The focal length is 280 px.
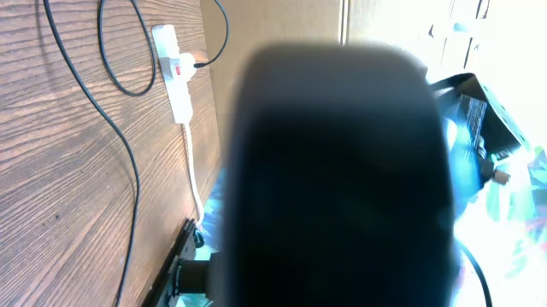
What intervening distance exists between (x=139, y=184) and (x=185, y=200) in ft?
0.69

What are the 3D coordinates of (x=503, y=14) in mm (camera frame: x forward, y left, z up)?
(828, -692, 423)

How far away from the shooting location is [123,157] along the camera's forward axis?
1.417 ft

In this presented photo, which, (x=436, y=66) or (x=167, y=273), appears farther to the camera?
(x=436, y=66)

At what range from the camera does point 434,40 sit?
861 mm

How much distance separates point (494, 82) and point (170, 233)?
1084 mm

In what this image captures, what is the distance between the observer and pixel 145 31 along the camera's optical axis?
506mm

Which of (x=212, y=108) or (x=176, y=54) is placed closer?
(x=176, y=54)

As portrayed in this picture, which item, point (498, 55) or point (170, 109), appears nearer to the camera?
point (170, 109)

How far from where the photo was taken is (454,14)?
2.723ft

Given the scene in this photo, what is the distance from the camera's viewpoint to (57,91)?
311mm

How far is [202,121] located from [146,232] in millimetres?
406

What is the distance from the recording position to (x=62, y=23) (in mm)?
320

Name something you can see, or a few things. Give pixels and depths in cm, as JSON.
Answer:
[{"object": "red switch", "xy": [178, 70], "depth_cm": 55.4}]

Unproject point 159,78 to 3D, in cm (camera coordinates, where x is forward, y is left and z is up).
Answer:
(55.3, 22.9, 15.2)

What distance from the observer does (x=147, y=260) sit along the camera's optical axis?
1.608ft

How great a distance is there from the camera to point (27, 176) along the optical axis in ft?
0.90

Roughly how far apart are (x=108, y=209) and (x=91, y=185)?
5.2 centimetres
